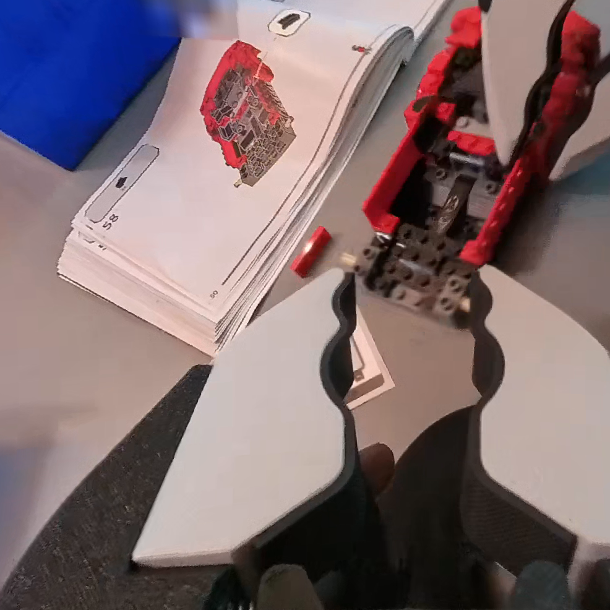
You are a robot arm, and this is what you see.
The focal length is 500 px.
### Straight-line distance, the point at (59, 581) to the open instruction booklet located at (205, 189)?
23.3 cm.

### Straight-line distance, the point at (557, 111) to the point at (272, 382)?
16.3 cm.

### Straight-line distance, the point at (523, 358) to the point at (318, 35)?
23.2 cm.

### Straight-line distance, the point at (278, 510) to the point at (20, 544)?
21.7 cm.

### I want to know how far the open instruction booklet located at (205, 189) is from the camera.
28.1 cm.

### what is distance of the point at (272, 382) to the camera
9.3 cm.

